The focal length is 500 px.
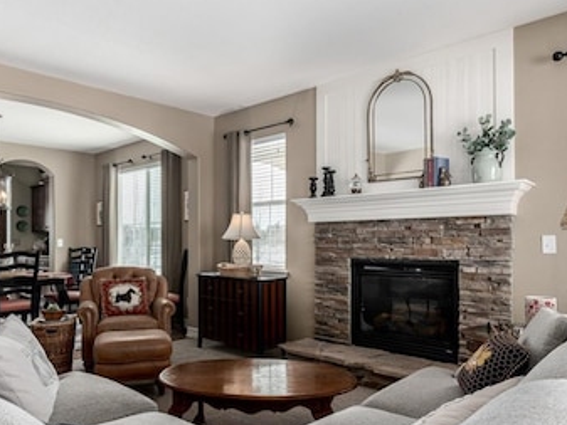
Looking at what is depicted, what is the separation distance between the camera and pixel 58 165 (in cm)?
806

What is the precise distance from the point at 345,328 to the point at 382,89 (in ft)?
7.12

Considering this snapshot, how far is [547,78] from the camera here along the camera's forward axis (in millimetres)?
3636

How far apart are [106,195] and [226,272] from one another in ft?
12.4

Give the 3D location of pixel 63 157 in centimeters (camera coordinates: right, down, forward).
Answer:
(-362, -90, 813)

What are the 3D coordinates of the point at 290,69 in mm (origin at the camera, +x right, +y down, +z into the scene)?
(52, -1276, 4605)

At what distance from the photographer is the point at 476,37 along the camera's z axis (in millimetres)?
3969

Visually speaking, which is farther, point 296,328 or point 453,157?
point 296,328

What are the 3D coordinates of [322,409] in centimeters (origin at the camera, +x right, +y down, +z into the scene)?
(20, 105, 264)

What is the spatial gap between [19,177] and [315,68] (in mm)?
7426

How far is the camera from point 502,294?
370 cm

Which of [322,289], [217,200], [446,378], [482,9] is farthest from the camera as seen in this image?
[217,200]

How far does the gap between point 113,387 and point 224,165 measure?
3790 millimetres

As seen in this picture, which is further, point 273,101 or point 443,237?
point 273,101

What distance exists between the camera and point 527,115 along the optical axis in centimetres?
371

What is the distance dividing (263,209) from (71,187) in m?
4.24

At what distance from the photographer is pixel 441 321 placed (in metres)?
4.06

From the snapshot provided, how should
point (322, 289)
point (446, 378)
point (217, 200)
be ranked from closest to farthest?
point (446, 378) < point (322, 289) < point (217, 200)

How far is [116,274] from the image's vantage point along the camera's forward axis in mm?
4438

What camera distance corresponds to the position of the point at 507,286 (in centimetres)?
368

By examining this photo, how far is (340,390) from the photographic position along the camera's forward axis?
264 centimetres

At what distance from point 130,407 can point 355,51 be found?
3239 mm
